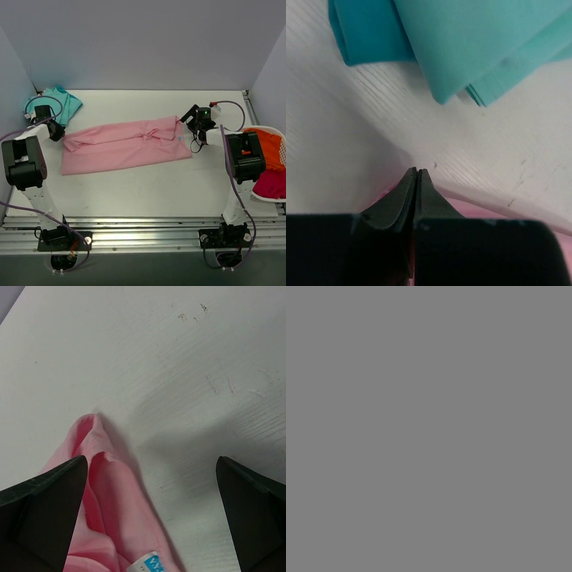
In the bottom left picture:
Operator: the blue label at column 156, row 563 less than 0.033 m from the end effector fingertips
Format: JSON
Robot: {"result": false}
